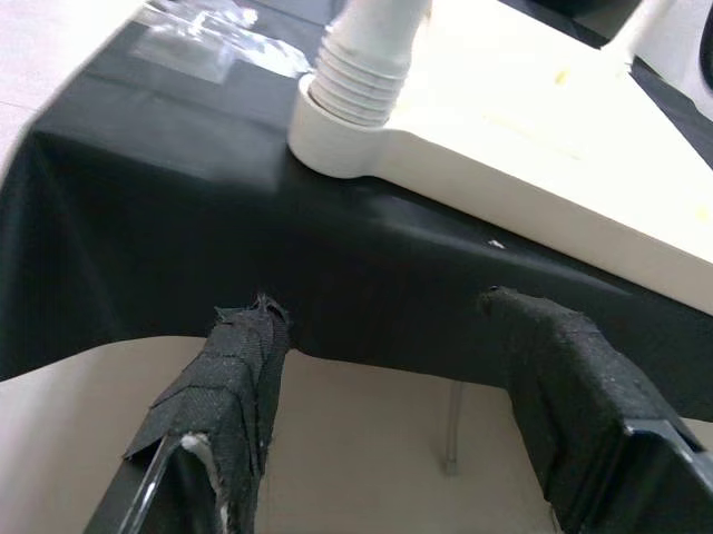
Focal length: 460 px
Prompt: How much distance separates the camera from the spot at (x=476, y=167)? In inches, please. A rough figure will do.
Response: 9 inches

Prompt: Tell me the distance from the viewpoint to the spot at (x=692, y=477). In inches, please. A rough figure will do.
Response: 2 inches

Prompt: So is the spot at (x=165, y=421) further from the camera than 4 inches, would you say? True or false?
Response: False

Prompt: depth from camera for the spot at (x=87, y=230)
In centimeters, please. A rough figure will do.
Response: 19 centimeters

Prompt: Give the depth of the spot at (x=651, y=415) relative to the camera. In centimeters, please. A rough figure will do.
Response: 6 centimeters

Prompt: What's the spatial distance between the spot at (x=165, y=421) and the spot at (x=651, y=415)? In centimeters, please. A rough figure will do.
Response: 7 centimeters

